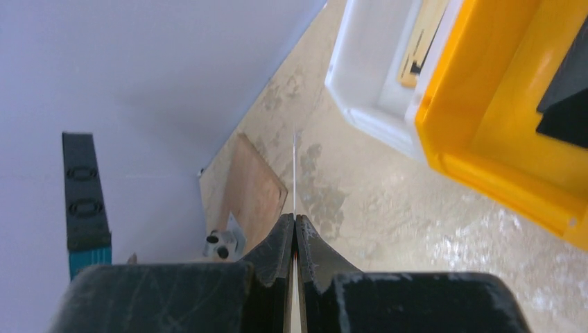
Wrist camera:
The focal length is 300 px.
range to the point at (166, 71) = 50.7 cm
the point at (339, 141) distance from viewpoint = 41.3 cm
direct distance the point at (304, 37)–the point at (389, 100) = 21.0 cm
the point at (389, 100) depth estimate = 33.8 cm
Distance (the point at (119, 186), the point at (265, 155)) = 52.8 cm
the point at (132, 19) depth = 39.6 cm
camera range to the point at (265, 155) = 58.7 cm
